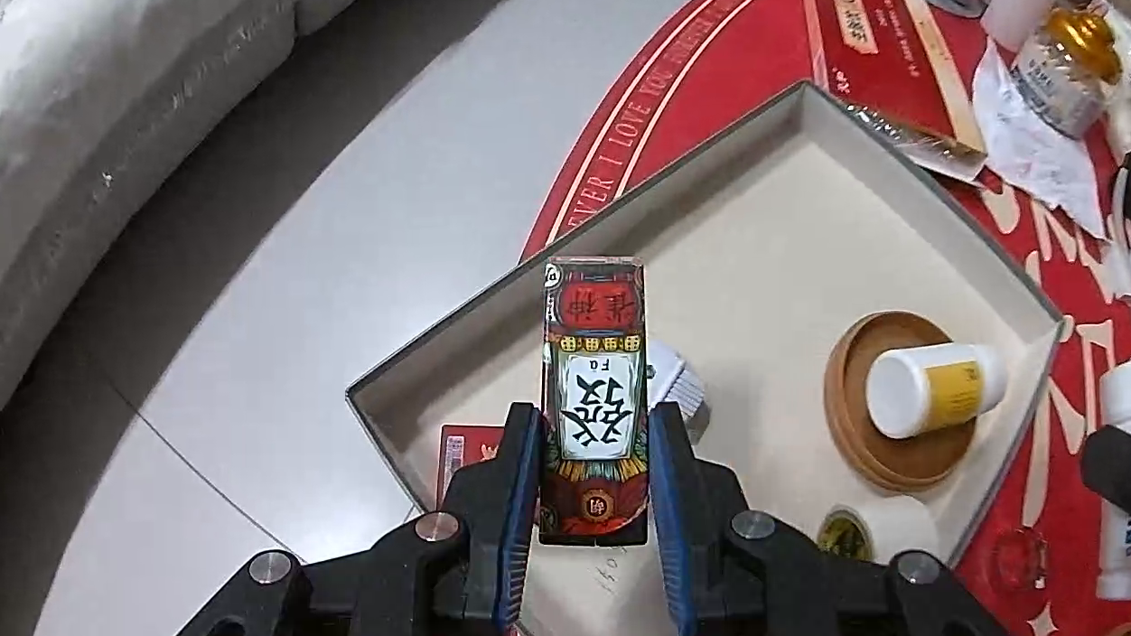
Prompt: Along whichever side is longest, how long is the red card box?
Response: 6.6 centimetres.

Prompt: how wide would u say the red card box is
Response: 2.4 centimetres.

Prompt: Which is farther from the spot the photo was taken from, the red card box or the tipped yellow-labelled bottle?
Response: The tipped yellow-labelled bottle.

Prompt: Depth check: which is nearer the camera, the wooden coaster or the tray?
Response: The wooden coaster.

